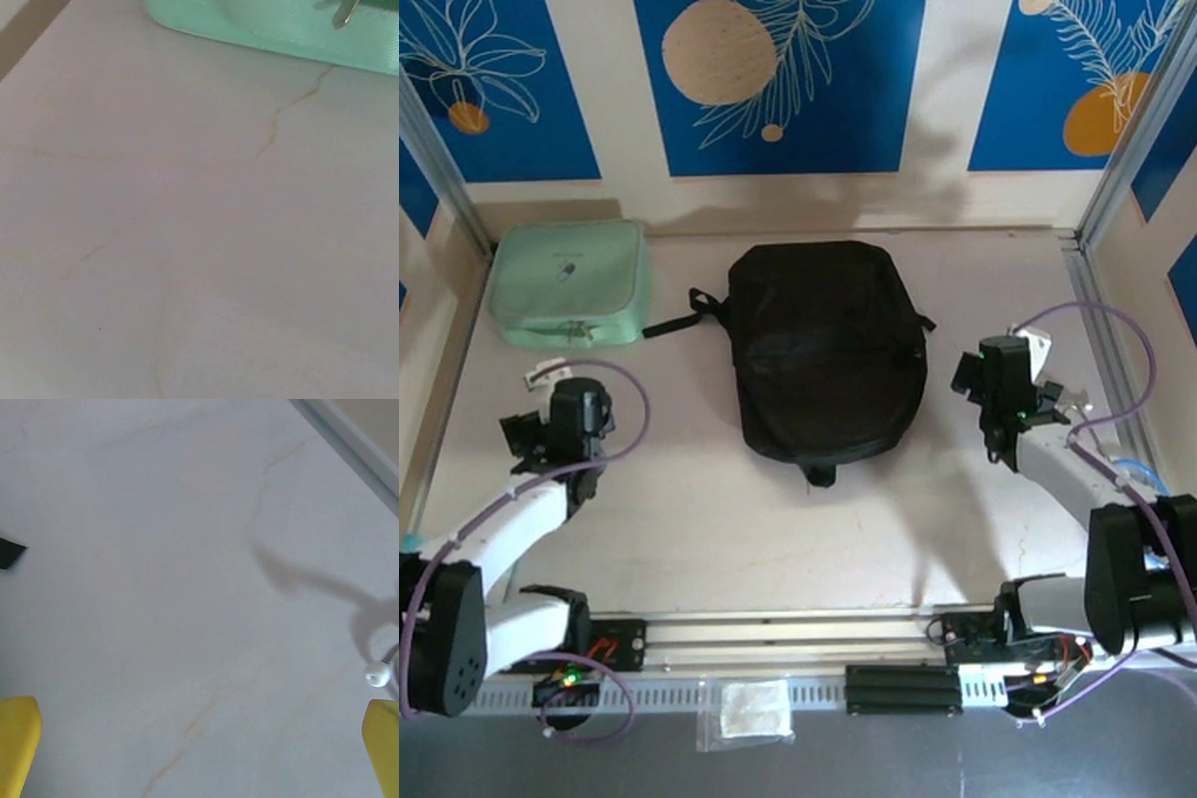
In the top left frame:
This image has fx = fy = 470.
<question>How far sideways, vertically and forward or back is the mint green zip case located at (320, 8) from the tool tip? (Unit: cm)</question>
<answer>7 centimeters to the right, 4 centimeters up and 16 centimeters forward, gripper frame.</answer>
